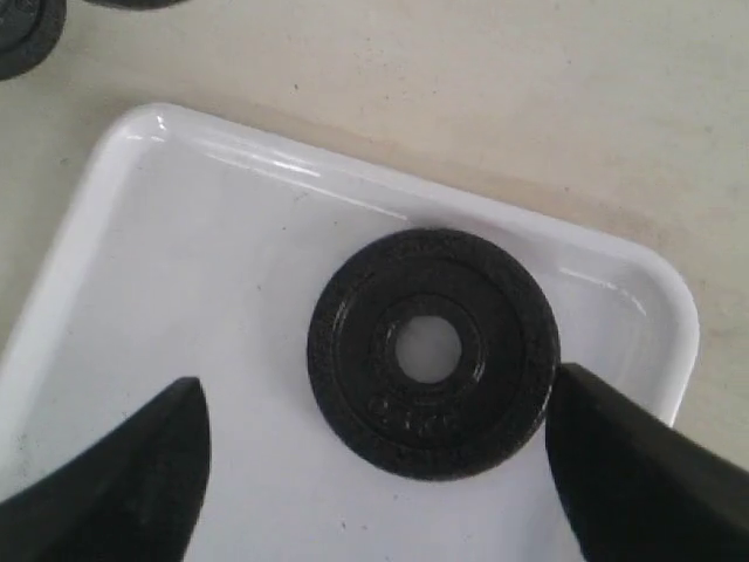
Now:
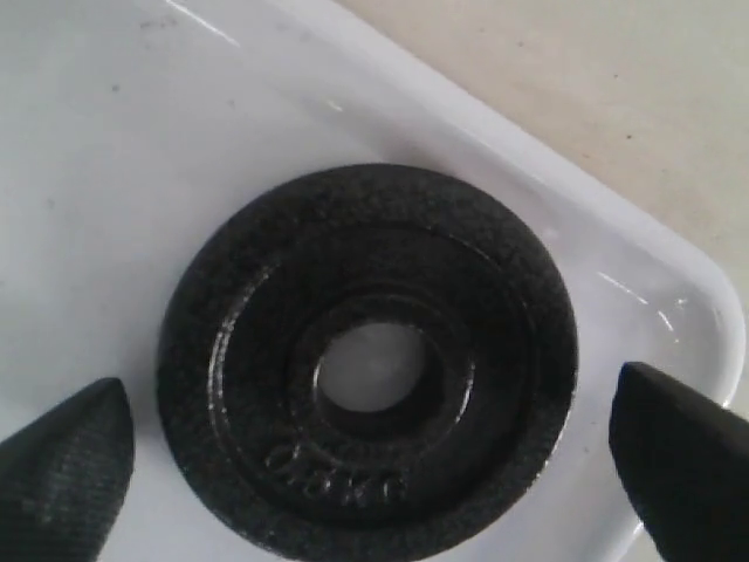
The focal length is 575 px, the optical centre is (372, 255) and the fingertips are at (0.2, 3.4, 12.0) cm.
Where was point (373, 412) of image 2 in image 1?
[433, 381]
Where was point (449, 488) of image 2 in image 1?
[484, 418]
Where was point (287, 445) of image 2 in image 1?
[380, 397]
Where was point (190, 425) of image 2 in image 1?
[323, 382]
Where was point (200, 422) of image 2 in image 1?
[328, 380]
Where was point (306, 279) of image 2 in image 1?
[374, 290]
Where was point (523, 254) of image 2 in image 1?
[499, 264]
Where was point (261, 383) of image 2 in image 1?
[360, 358]
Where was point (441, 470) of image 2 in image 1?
[477, 407]
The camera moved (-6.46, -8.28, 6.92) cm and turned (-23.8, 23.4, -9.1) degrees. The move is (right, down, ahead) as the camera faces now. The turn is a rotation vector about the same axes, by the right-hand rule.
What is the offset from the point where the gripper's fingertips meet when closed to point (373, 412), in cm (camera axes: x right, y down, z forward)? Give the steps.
Match in image 1: (433, 381)
Lens distortion: small
Corrected for the turn = (433, 381) rotated by (23.8, -23.4, 9.1) degrees = (188, 125)
Shift in y = 125 - 412 = -287 px
Pixels from centre = 125 - 255 = -130 px
Depth = (focal length * move down - pixels from centre * move ahead) / shift = (575 * (-8.28) - (-130) * 6.92) / (-287) = (-4761 - (-899.6)) / (-287) = -3861.4 / (-287) = 13.5 cm
Right of the camera = (x - centre x) * depth / focal length = (373 - 372) * 13.5 / 575 = 0.0 cm
Down from the camera = (y - centre y) * depth / focal length = (412 - 255) * 13.5 / 575 = 3.7 cm
Offset = (right, down, depth) - fingertips = (0.0, 3.7, 13.5) - (0.2, 3.4, 12.0) = (-0.2, 0.3, 1.5) cm
Would the fingertips close on that exact spot? maybe
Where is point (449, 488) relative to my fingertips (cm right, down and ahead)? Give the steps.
Match in image 1: (484, 418)
Lens distortion: small
Corrected for the turn = (484, 418) rotated by (23.8, -23.4, 9.1) degrees = (236, 169)
Shift in y = 169 - 488 = -319 px
Pixels from centre = 169 - 255 = -86 px
Depth = (focal length * move down - pixels from centre * move ahead) / shift = (575 * (-8.28) - (-86) * 6.92) / (-319) = (-4761 - (-595.12)) / (-319) = -4165.88 / (-319) = 13.1 cm
Right of the camera = (x - centre x) * depth / focal length = (449 - 372) * 13.1 / 575 = 1.8 cm
Down from the camera = (y - centre y) * depth / focal length = (488 - 255) * 13.1 / 575 = 5.3 cm
Offset = (right, down, depth) - fingertips = (1.8, 5.3, 13.1) - (0.2, 3.4, 12.0) = (1.6, 1.9, 1.1) cm
Would the fingertips close on that exact spot? no
